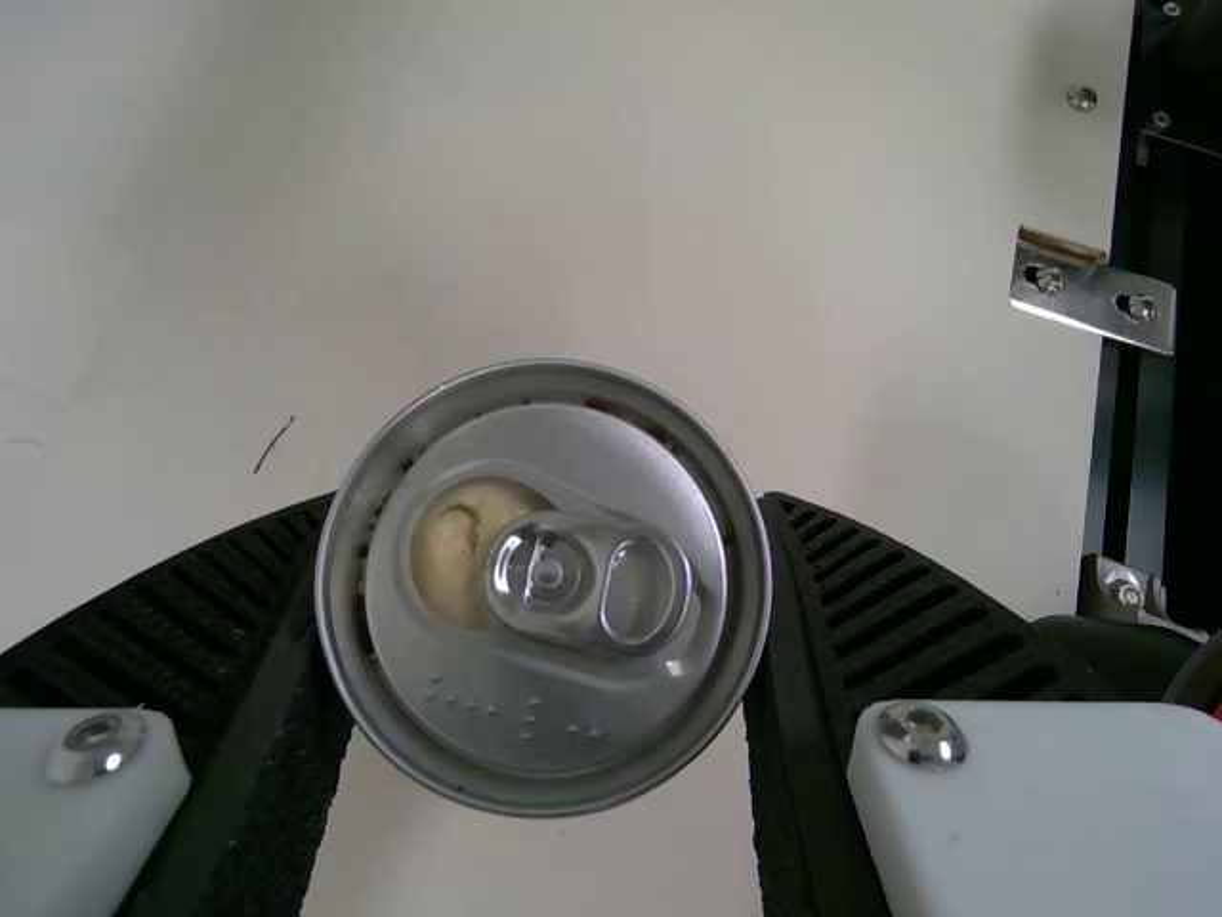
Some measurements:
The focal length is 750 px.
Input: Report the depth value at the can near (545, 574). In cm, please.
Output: 9.5 centimeters.
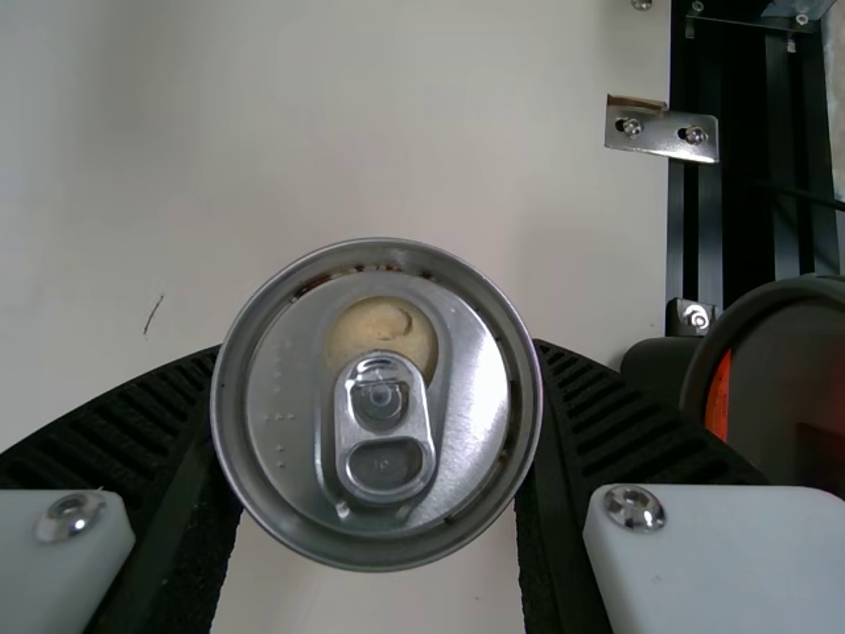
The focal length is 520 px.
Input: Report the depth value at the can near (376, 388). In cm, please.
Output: 9.4 centimeters.
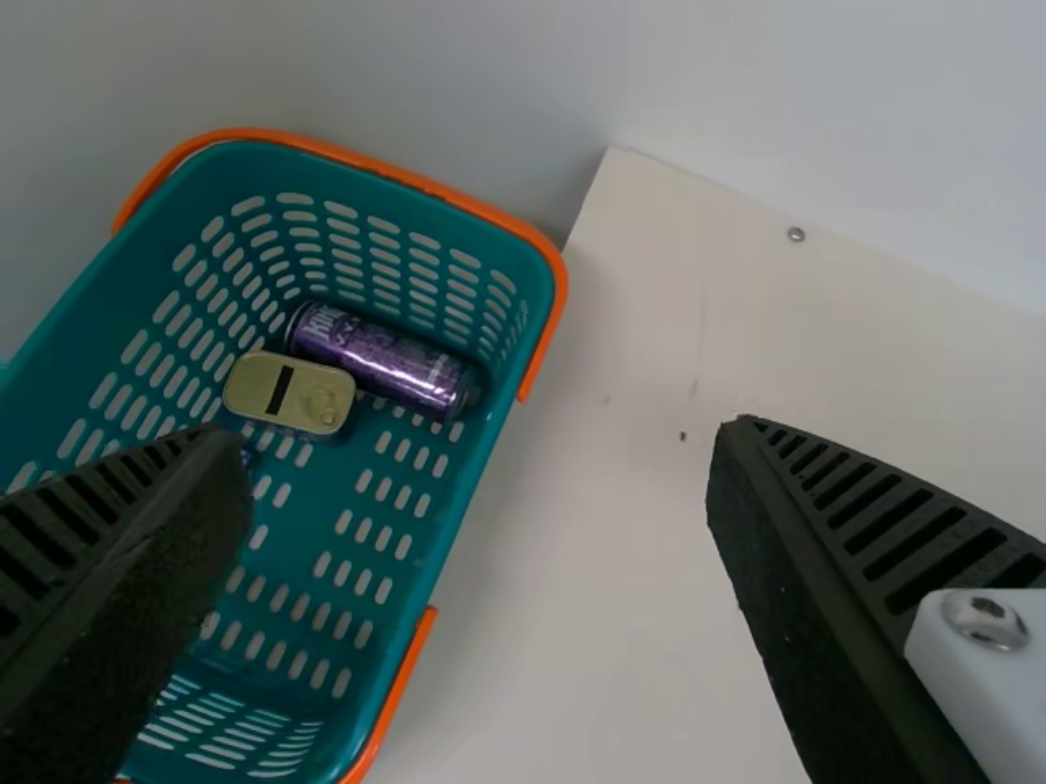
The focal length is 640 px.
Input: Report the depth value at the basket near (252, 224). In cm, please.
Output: 47.6 centimeters.
